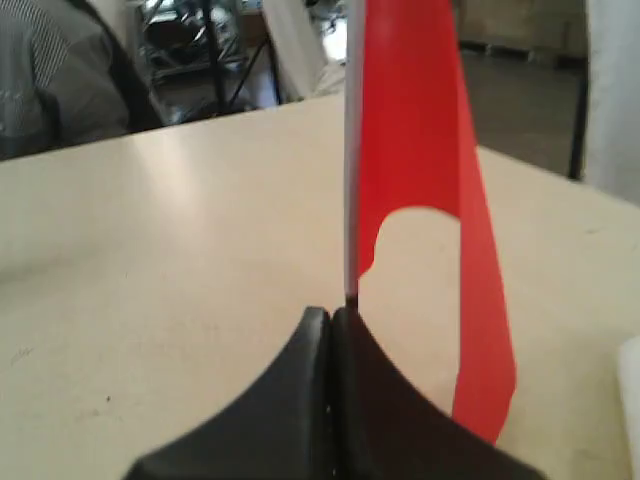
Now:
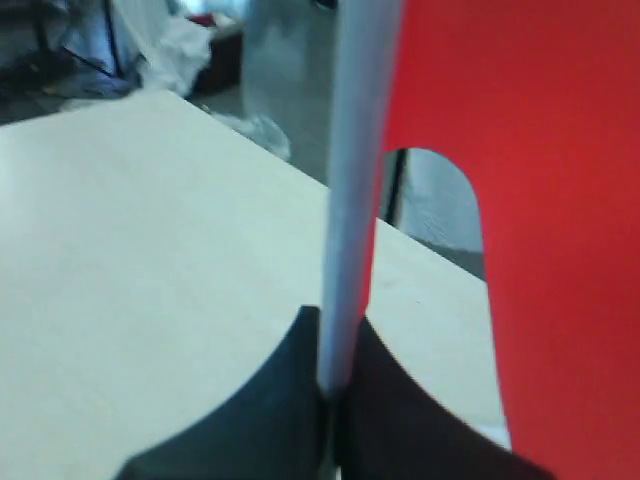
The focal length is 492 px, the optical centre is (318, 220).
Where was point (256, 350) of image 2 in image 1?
[442, 267]
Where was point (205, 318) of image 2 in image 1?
[389, 242]
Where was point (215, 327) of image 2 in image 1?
[400, 249]
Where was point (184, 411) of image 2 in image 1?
[377, 305]
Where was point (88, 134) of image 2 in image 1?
[275, 121]
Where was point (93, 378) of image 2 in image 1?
[294, 276]
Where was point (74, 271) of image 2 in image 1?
[272, 207]
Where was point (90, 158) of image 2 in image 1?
[278, 136]
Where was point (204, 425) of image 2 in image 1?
on the gripper
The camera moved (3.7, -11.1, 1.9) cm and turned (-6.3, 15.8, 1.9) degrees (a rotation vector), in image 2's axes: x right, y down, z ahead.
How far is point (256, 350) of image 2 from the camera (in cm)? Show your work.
Same point in image 1: (442, 267)
Lens distortion: small
Corrected for the turn = (442, 267) rotated by (6.3, -15.8, -1.9) degrees = (304, 210)
Parallax in y = 210 - 350 = -140 px
Pixels from centre = 210 - 220 = -10 px
Depth = (focal length * move down - pixels from centre * move ahead) / parallax = (492 * (-11.1) - (-10) * 1.9) / (-140) = (-5461.2 - (-19)) / (-140) = -5442.2 / (-140) = 38.9 cm
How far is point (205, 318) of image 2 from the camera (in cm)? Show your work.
Same point in image 1: (389, 242)
Lens distortion: small
Corrected for the turn = (389, 242) rotated by (6.3, -15.8, -1.9) degrees = (252, 187)
Parallax in y = 187 - 318 = -131 px
Pixels from centre = 187 - 220 = -33 px
Depth = (focal length * move down - pixels from centre * move ahead) / parallax = (492 * (-11.1) - (-33) * 1.9) / (-131) = (-5461.2 - (-62.7)) / (-131) = -5398.5 / (-131) = 41.2 cm
